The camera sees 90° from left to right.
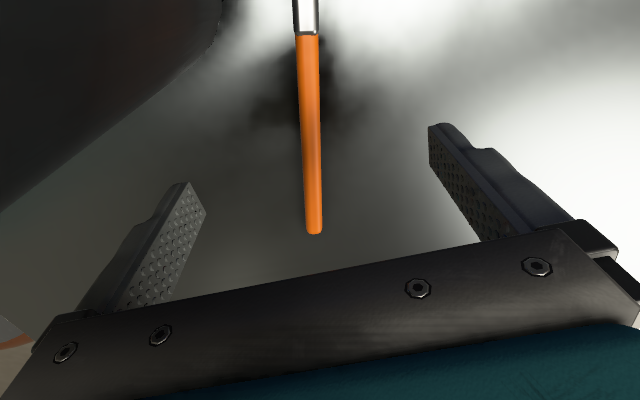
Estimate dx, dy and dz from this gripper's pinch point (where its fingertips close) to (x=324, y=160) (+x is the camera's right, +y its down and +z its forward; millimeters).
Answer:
(8, -16, 81)

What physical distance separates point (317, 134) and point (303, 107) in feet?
0.07

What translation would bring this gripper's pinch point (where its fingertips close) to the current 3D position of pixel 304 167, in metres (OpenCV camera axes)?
(-0.006, -0.010, 0.071)

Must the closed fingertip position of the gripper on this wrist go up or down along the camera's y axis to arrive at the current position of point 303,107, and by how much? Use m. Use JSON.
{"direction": "up", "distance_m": 0.044}

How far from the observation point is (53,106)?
63 millimetres

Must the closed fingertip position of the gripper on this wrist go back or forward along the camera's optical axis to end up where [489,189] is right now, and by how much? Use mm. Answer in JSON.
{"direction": "back", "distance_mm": 55}

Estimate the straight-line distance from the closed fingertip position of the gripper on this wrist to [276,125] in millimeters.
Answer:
79

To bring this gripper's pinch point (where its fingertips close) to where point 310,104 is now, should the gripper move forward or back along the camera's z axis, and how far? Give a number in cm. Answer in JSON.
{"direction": "forward", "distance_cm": 4.5}

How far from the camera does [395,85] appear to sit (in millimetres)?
205

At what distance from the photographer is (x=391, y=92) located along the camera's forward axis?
20.7 cm

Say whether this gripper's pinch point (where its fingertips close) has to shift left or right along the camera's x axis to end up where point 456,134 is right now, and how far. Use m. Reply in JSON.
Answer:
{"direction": "right", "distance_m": 0.059}

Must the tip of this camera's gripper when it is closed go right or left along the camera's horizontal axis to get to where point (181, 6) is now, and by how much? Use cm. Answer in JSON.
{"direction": "left", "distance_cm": 4.6}

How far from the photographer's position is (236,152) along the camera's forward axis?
227mm

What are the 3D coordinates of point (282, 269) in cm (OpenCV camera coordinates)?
(-3.4, 6.3, 29.5)

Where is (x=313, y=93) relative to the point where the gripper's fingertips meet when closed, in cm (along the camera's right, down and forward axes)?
(0.1, -5.1, 4.1)

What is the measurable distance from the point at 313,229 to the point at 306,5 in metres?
0.15

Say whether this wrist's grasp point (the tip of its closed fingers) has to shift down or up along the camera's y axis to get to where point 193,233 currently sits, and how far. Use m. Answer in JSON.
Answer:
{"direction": "down", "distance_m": 0.028}

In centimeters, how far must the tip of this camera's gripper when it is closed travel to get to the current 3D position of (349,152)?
8.5

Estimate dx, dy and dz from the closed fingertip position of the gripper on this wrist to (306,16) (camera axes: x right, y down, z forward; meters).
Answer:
(-0.002, -0.084, 0.017)
